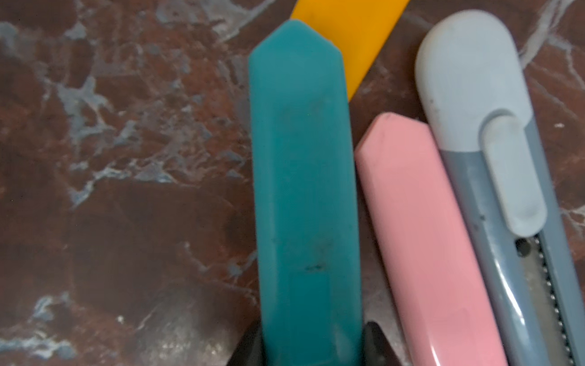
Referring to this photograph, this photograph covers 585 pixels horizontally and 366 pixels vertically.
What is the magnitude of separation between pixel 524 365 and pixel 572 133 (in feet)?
0.240

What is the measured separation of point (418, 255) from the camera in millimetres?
87

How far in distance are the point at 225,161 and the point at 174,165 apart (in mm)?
14

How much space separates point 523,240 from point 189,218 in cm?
10.2

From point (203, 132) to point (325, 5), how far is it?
0.154ft

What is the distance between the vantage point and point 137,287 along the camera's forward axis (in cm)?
9.6

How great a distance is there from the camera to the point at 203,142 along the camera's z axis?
8.9 cm

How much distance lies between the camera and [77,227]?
0.304ft

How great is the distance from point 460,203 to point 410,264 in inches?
0.88

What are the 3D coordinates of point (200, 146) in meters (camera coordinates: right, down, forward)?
(-0.026, -0.010, 0.089)

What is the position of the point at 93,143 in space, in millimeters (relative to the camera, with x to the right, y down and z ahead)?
(-55, -11, 88)

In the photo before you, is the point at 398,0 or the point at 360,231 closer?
the point at 398,0

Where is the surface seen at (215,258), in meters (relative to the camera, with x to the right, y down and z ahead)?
(-0.023, 0.021, 0.095)

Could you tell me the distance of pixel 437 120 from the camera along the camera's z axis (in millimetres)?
80

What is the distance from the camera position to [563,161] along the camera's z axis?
0.093 metres

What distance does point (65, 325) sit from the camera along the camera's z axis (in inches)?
3.86

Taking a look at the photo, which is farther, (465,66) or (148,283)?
(148,283)

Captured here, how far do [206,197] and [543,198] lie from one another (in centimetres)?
9.6

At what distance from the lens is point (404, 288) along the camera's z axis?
89mm

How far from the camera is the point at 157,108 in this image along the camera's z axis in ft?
0.286
